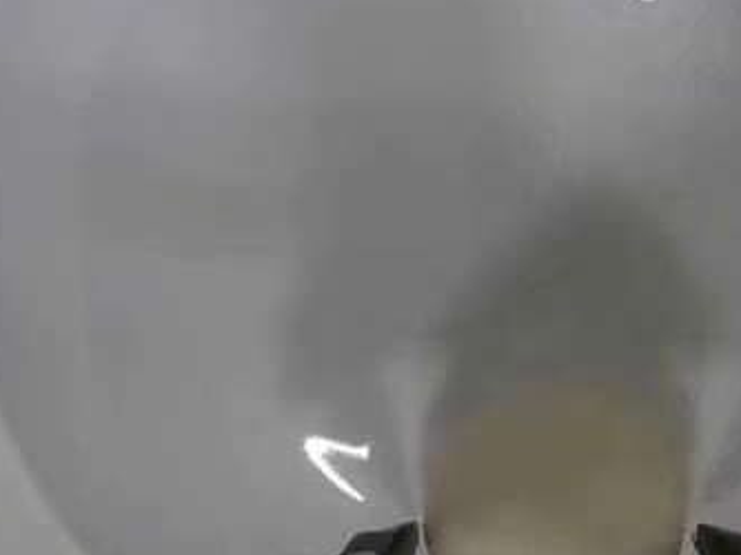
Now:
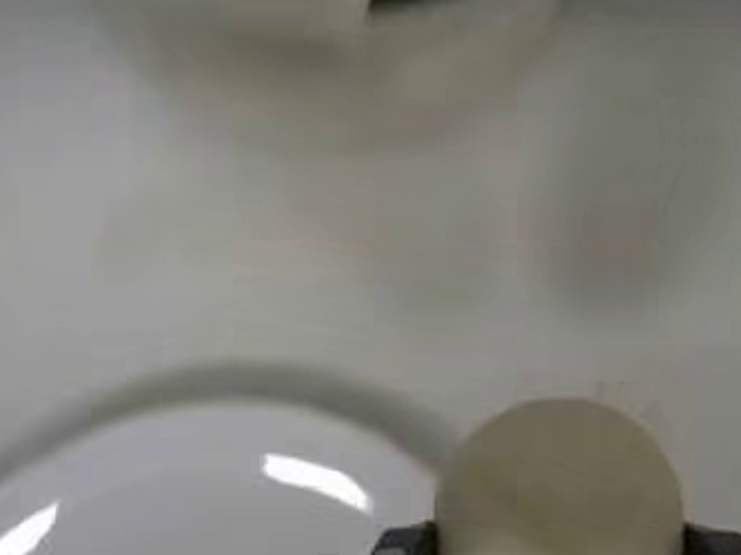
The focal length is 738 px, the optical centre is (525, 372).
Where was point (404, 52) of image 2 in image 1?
out of view
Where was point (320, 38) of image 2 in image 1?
out of view
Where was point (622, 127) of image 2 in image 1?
out of view
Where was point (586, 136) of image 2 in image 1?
out of view
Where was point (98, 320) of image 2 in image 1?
out of view
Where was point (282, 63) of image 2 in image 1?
out of view
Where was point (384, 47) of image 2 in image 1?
out of view
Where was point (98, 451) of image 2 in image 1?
out of view
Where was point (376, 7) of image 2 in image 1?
out of view
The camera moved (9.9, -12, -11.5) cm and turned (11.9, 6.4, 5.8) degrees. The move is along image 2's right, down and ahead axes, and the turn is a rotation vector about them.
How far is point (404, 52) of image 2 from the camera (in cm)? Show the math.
Match in image 1: out of view, so can't triangulate
Depth ≈ 41.2 cm
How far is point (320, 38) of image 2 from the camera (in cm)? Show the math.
Match in image 1: out of view, so can't triangulate
Depth ≈ 40.3 cm
